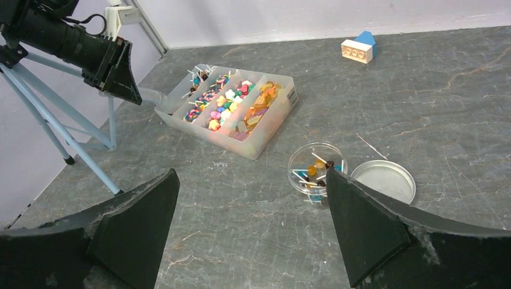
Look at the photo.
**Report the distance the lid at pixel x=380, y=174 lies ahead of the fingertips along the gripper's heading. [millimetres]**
Around 127 mm.

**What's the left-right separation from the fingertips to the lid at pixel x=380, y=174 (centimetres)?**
18.8 cm to the right.

